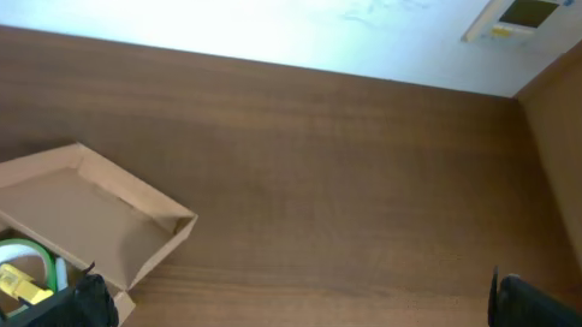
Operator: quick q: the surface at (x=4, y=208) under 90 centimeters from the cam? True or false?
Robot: true
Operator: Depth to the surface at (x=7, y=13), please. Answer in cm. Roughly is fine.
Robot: 64 centimeters
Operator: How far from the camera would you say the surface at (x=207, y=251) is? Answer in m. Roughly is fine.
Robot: 0.55 meters
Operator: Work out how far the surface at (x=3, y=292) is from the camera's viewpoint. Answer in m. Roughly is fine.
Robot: 0.46 meters
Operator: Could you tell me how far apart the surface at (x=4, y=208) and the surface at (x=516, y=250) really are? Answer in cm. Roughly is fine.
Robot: 75 centimeters
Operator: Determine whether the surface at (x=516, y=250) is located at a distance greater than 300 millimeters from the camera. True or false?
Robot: true
